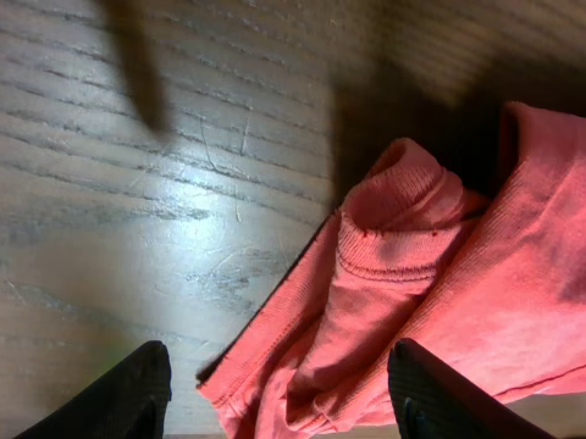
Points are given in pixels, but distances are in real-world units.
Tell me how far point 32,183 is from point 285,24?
8.4 centimetres

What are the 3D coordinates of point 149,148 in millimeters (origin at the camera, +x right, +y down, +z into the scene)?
(-42, -21, 113)

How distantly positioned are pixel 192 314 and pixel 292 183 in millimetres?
73

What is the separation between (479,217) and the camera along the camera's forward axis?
0.359ft

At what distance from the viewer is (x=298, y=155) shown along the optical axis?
0.126 m

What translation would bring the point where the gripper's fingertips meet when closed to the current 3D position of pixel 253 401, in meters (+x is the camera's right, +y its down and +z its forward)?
(-0.017, 0.061, 0.109)

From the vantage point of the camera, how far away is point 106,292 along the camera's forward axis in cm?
14.6

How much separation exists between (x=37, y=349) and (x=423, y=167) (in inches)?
6.42

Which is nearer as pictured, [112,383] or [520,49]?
[112,383]

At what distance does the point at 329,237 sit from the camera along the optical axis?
149 mm

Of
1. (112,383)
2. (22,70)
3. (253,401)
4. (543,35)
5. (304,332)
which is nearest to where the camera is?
(112,383)

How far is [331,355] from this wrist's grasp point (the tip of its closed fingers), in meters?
0.053

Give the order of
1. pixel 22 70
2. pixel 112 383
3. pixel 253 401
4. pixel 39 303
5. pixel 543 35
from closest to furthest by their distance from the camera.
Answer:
pixel 112 383, pixel 22 70, pixel 543 35, pixel 39 303, pixel 253 401

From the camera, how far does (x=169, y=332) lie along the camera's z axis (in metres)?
0.168

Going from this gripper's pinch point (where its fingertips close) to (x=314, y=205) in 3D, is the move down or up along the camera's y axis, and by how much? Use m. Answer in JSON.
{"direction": "up", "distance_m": 0.039}

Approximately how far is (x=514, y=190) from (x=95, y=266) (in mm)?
133

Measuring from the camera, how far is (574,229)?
0.369 ft

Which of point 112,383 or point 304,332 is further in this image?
point 304,332

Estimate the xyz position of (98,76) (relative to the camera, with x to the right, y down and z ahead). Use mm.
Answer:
(-49, -36, 98)

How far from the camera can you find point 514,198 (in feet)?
0.338

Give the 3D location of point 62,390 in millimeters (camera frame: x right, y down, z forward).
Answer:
(-107, 80, 179)

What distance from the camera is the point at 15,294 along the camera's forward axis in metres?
0.137

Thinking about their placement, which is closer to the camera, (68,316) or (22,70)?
(22,70)

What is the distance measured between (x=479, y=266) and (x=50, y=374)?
0.178 meters

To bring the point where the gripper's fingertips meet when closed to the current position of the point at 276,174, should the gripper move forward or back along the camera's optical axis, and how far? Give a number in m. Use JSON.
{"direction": "forward", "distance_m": 0.034}

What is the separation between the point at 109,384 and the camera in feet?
0.223
